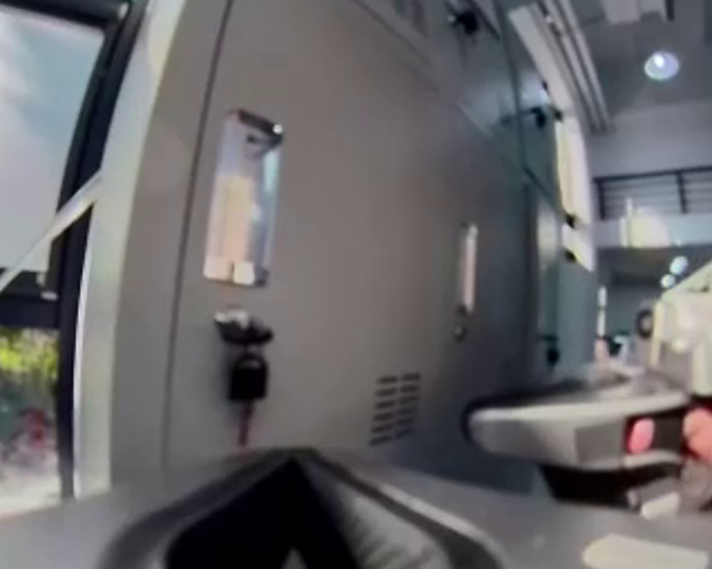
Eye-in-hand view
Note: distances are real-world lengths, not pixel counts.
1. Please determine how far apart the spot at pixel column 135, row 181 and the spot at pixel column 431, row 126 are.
0.313m.
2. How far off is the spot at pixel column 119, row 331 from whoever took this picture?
0.138m.
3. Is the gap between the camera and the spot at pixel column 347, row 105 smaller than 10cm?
No.
